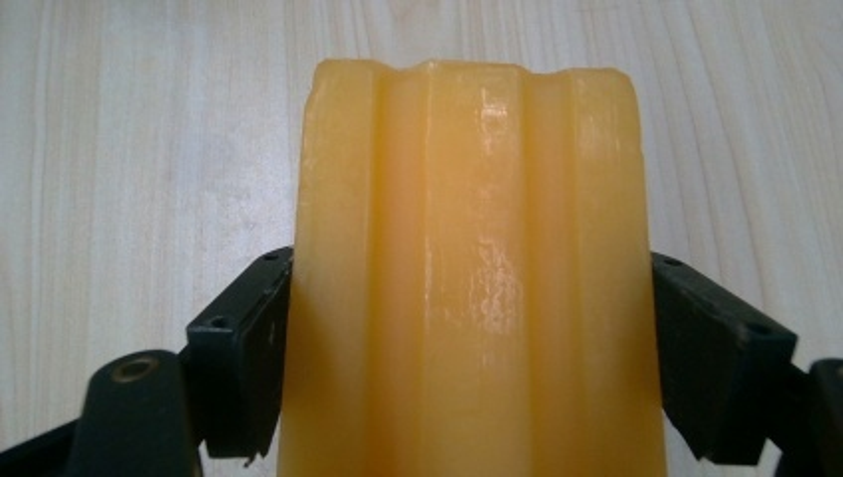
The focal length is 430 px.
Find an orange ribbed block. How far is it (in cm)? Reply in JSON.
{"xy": [472, 366], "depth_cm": 7.6}
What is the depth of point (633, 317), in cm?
7.9
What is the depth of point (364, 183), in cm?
8.4
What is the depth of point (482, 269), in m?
0.079
